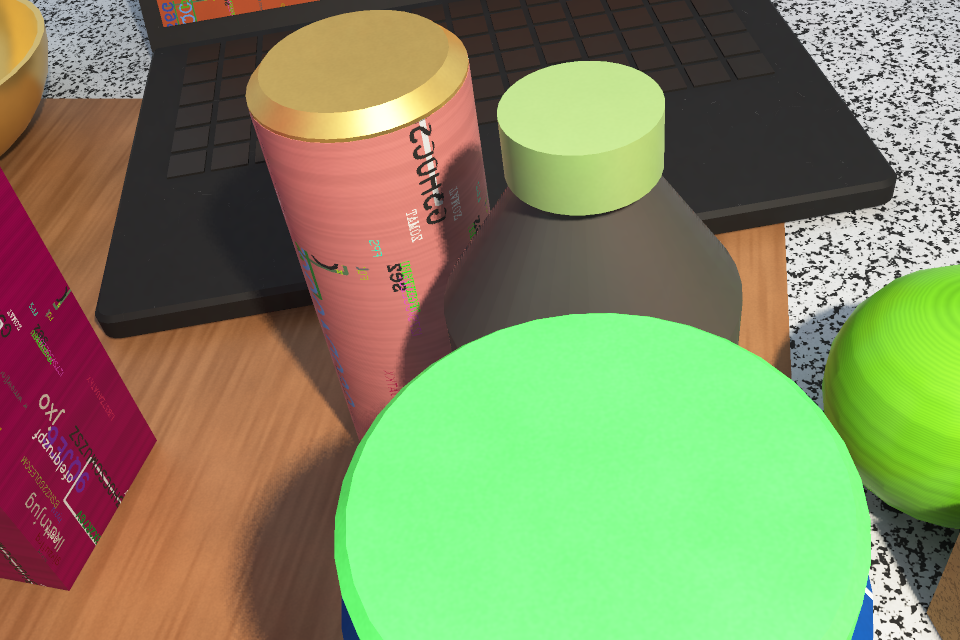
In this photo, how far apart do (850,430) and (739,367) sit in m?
0.130

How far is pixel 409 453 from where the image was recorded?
5.42 inches

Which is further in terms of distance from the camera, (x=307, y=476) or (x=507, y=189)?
(x=307, y=476)

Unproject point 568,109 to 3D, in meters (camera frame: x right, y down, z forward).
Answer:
(0.016, -0.038, 0.175)

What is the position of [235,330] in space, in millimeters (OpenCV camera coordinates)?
(-91, 4, 364)

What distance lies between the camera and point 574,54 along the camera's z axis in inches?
17.60

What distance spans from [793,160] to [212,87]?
267 mm

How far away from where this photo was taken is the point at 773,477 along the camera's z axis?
0.128m

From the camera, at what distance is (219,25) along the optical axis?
49.9 centimetres

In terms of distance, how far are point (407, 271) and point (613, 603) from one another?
0.135 metres

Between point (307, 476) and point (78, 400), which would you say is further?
point (307, 476)

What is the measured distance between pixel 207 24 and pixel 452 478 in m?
0.426

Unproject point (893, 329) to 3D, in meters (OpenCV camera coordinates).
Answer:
(0.105, 0.002, 0.248)

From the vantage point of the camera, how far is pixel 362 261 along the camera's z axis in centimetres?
23.7

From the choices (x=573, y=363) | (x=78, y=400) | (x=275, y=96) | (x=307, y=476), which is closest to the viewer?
(x=573, y=363)

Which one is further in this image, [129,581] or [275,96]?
[129,581]

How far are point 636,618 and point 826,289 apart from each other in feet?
0.830

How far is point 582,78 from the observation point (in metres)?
0.181

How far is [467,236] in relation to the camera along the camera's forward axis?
24.6 cm

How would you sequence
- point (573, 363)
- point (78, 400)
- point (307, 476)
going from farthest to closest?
1. point (307, 476)
2. point (78, 400)
3. point (573, 363)

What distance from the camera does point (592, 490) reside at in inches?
5.11

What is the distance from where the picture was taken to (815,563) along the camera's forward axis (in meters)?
0.119

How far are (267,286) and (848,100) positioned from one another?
0.257m
